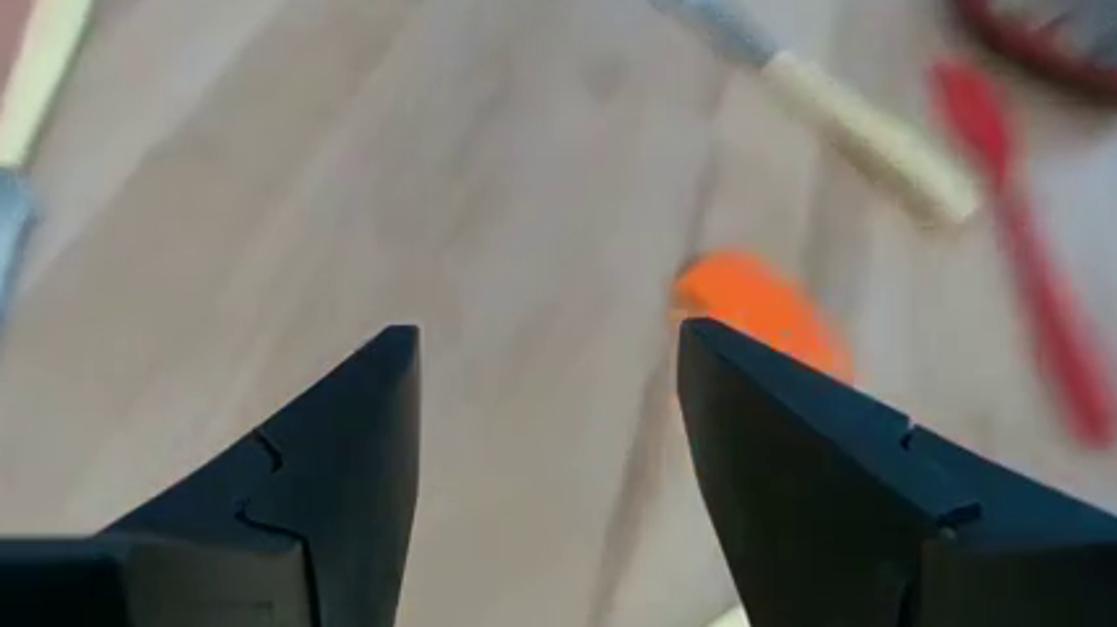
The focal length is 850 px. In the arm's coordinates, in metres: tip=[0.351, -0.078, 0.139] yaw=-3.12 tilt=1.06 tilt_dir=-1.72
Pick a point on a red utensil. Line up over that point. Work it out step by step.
Red utensil: at (964, 92)
Going straight down, the gripper lands at: (348, 616)
Offset right in the image ≈ 0.288 m
Offset up in the image ≈ 0.256 m
Image right, in the arm's axes = (cos(yaw), sin(yaw)) = (cos(-3.12), sin(-3.12)) = (-1.000, -0.022)
Image up, in the arm's axes = (-sin(yaw), cos(yaw)) = (0.022, -1.000)
Move = offset right × image right + offset up × image up = 0.288 × (-1.000, -0.022) + 0.256 × (0.022, -1.000) = (-0.282, -0.262) m
Target = tip + move = (0.351, -0.078) + (-0.282, -0.262) = (0.069, -0.340) m
Distance to move = √((-0.282)² + (-0.262)²) = 0.385 m
Lined up before the move (within 0.02 m)? 0.385 ≥ 0.02, so no
